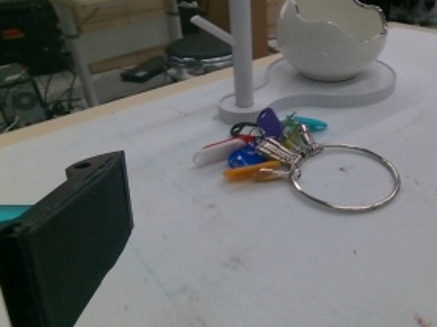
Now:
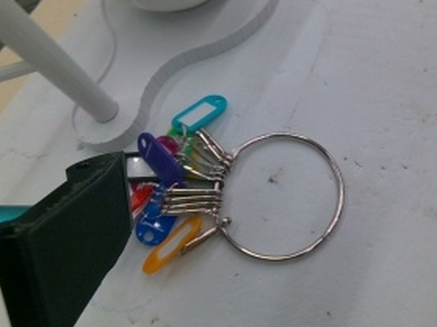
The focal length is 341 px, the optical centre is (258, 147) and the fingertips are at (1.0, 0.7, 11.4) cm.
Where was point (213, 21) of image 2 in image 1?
[338, 89]
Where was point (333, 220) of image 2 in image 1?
[381, 201]
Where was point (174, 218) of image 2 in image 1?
[259, 159]
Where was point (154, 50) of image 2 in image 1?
[291, 89]
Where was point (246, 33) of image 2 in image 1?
[357, 101]
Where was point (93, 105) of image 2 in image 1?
[242, 94]
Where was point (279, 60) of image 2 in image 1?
[376, 120]
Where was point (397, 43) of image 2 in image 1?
out of view
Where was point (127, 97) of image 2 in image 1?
[262, 101]
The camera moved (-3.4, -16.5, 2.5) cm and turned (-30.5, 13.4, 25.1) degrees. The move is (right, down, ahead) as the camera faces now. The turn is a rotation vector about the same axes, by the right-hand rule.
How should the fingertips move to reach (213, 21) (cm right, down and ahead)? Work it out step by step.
Match in image 1: (338, 89)
Lens distortion: small
Corrected for the turn = (338, 89) rotated by (30.5, -13.4, -25.1) degrees = (180, -152)
Disparity in y = -152 - 21 = -173 px
Pixels from centre = -152 - 147 = -299 px
Depth = (focal length × move down - pixels from centre × move ahead) / disparity = (341 × (-16.5) - (-299) × 2.5) / (-173) = (-5626.5 - (-747.5)) / (-173) = -4879 / (-173) = 28.2 cm
Right of the camera = (x - centre x) × depth / focal length = (213 - 258) × 28.2 / 341 = -3.7 cm
Down from the camera = (y - centre y) × depth / focal length = (21 - 147) × 28.2 / 341 = -10.4 cm
From the fingertips = (right, down, depth) - fingertips = (-3.7, -10.4, 28.2) - (1.0, 0.7, 11.4) = (-4.7, -11.1, 16.8) cm
Would the fingertips close on that exact spot? no
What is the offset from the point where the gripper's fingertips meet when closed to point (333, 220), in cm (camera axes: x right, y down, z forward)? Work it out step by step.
Match in image 1: (381, 201)
Lens distortion: small
Corrected for the turn = (381, 201) rotated by (30.5, -13.4, -25.1) degrees = (275, -24)
Disparity in y = -24 - 220 = -244 px
Pixels from centre = -24 - 147 = -171 px
Depth = (focal length × move down - pixels from centre × move ahead) / disparity = (341 × (-16.5) - (-171) × 2.5) / (-244) = (-5626.5 - (-427.5)) / (-244) = -5199 / (-244) = 21.3 cm
Right of the camera = (x - centre x) × depth / focal length = (333 - 258) × 21.3 / 341 = 4.7 cm
Down from the camera = (y - centre y) × depth / focal length = (220 - 147) × 21.3 / 341 = 4.6 cm
From the fingertips = (right, down, depth) - fingertips = (4.7, 4.6, 21.3) - (1.0, 0.7, 11.4) = (3.7, 3.9, 9.9) cm
Would the fingertips close on that exact spot? no
